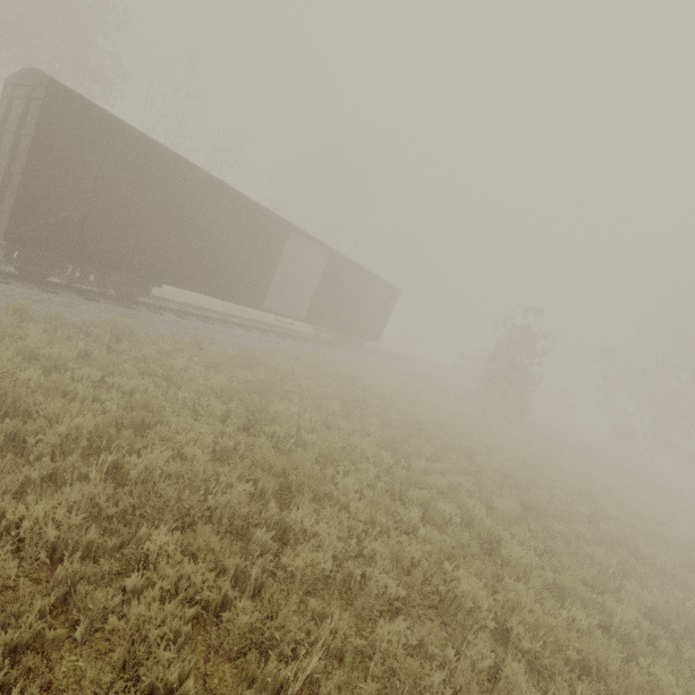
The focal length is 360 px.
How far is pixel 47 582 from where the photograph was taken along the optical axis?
345 centimetres

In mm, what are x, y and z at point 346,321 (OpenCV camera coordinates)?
(-59, -1429, 20046)

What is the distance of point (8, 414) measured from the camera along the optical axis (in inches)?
211

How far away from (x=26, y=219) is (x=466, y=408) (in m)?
19.3

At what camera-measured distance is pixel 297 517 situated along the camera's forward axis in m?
5.14

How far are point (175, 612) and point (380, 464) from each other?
5.65 metres

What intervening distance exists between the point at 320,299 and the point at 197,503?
13.5 metres

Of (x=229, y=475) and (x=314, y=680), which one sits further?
(x=229, y=475)

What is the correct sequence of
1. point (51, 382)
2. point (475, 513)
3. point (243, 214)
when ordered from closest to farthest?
1. point (51, 382)
2. point (475, 513)
3. point (243, 214)

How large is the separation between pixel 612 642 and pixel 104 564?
7417 mm

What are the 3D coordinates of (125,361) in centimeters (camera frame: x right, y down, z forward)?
(-549, 34, 902)

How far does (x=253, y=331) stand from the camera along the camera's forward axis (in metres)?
16.2

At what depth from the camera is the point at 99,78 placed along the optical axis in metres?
19.7

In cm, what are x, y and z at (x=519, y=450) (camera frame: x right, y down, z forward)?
(723, 434, 1510)

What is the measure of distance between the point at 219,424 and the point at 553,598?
22.8ft

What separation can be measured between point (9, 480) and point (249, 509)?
260 centimetres

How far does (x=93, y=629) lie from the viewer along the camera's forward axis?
10.1ft

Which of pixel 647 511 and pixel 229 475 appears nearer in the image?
pixel 229 475

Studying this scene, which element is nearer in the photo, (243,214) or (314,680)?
(314,680)

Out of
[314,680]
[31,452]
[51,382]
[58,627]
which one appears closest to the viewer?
[58,627]

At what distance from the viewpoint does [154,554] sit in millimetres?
3704

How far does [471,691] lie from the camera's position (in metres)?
3.47

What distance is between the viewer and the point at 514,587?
211 inches
